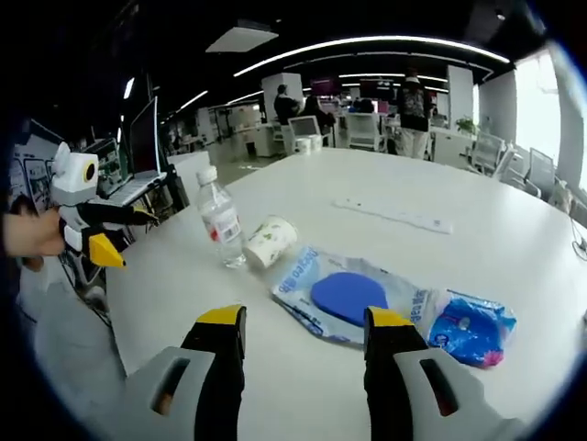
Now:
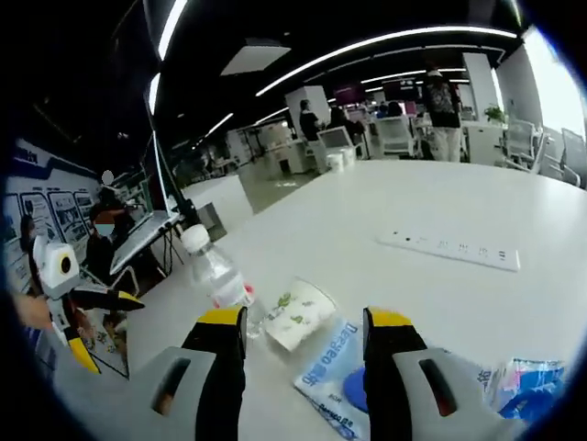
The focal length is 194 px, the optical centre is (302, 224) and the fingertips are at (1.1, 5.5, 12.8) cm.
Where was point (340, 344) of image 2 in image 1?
[306, 263]
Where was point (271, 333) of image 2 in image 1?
[252, 249]
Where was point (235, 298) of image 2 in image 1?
[229, 224]
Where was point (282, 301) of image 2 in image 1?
[258, 229]
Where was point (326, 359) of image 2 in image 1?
[295, 273]
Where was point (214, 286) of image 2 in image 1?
[214, 212]
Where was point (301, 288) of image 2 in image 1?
[274, 219]
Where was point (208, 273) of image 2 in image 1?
[210, 201]
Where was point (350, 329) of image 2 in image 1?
[312, 253]
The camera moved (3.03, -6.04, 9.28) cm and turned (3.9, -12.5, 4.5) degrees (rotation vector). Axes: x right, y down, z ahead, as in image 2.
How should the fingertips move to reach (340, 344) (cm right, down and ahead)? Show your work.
In image 1: (306, 263)
Lens distortion: too large to triangulate
Depth by eye: about 18.5 cm
Right of the camera: about 4.3 cm
Down from the camera: about 13.6 cm
From the fingertips = (right, down, depth) - fingertips = (4.3, 13.6, 18.5) - (1.1, 5.5, 12.8) = (3.2, 8.1, 5.7) cm
Would the fingertips close on that exact spot? no
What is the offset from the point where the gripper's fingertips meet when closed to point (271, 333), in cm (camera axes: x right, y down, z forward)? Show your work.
In image 1: (252, 249)
Lens distortion: too large to triangulate
Depth by eye: about 19.3 cm
Right of the camera: about -3.6 cm
Down from the camera: about 12.4 cm
From the fingertips = (right, down, depth) - fingertips = (-3.6, 12.4, 19.3) - (1.1, 5.5, 12.8) = (-4.7, 6.9, 6.5) cm
Would the fingertips close on that exact spot? no
